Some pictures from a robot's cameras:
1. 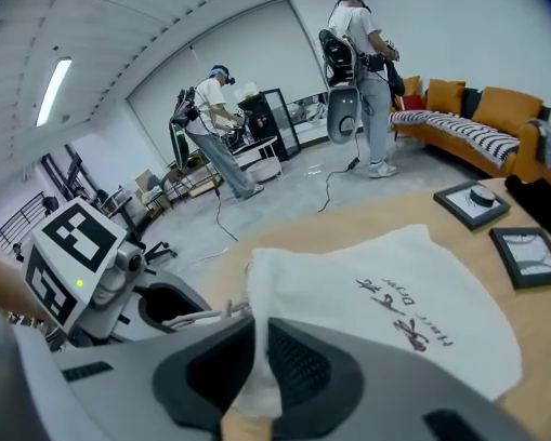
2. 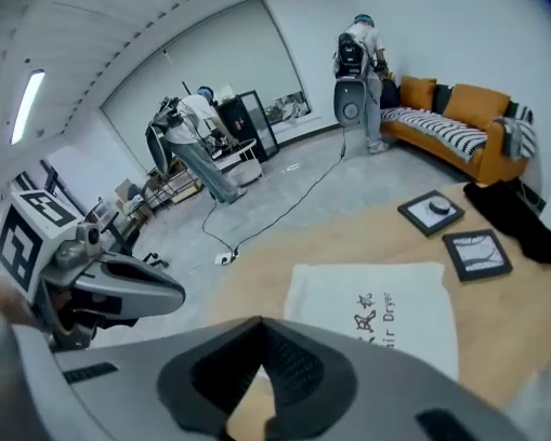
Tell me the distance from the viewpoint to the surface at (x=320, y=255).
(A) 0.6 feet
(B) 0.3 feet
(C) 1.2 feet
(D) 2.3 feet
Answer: C
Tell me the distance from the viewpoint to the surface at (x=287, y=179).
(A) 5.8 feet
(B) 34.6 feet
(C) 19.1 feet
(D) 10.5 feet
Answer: A
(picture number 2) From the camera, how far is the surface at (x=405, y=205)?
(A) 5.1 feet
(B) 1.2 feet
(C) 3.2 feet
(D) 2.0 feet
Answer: B
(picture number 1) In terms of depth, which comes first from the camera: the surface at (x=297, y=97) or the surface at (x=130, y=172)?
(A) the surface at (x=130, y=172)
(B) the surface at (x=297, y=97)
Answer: B
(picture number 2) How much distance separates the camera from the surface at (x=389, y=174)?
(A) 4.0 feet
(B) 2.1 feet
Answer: A
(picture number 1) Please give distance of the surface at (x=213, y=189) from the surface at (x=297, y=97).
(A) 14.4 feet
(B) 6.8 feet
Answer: B
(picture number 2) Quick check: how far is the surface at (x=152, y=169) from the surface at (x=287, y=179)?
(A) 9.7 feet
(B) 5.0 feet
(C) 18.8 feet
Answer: A
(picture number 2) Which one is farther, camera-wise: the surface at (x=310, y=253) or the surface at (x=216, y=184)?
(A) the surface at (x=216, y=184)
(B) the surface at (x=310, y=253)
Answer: A
